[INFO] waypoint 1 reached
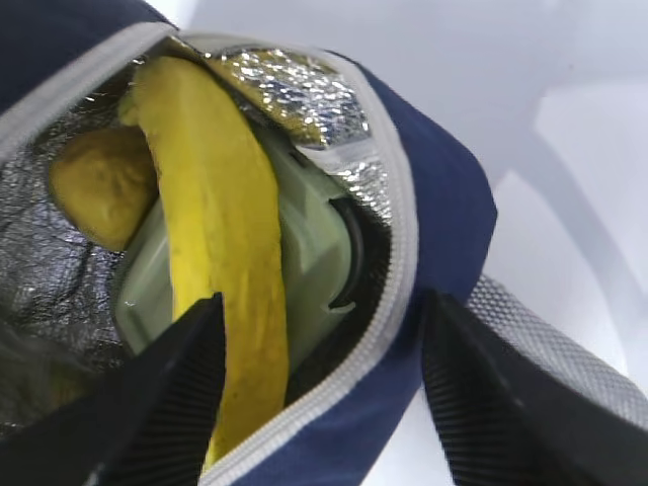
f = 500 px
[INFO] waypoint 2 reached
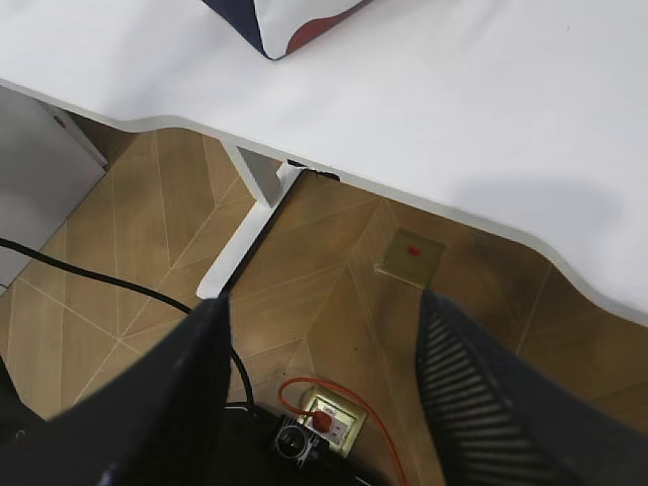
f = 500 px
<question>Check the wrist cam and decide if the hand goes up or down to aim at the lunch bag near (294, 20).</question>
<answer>up</answer>
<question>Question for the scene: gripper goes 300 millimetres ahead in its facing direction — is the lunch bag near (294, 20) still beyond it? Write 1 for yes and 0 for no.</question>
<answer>1</answer>
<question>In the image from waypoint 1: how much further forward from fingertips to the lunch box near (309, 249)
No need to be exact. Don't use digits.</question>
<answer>sixty-nine millimetres</answer>
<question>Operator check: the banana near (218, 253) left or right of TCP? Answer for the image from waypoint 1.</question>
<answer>left</answer>
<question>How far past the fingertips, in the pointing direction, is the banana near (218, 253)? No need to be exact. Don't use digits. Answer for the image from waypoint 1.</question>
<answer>fifty-one millimetres</answer>
